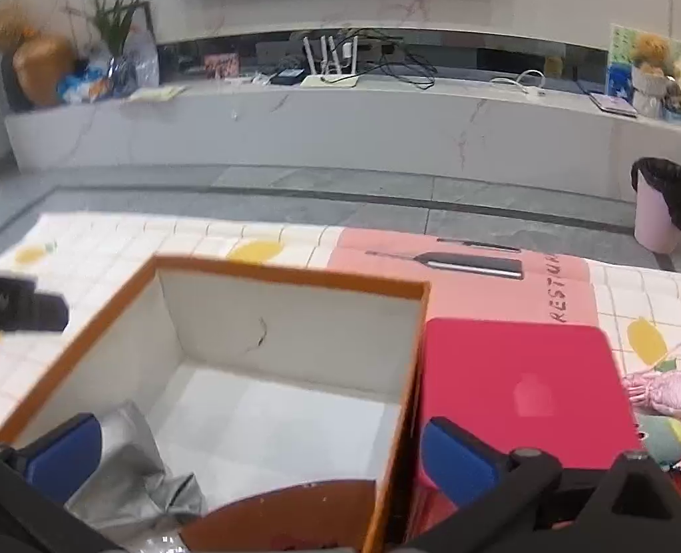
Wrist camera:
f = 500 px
How much farther from the viewer is point 24,112 than the grey pouch at 132,478?
(a) 0.41 m
(b) 0.83 m
(c) 1.66 m
c
Give me the range from the camera to point 344,436.
(a) 0.17 m
(b) 0.04 m
(c) 0.08 m
(d) 0.35 m
d
I want to know how far the orange-rimmed box at 290,277 is from the camera.
(a) 0.71 m
(b) 0.34 m
b
Tell me how far into the scene point 656,396 sits, measured from the camera.
(a) 0.18 m
(b) 0.34 m
b
how far between the grey pouch at 132,478 and the orange-rimmed box at 290,277
(a) 0.17 m
(b) 0.27 m
a
Does the camera see point 2,113 at a greater distance than point 546,215?
(a) No
(b) Yes
b
Say the depth of point 582,201.
(a) 1.55 m
(b) 3.13 m
a
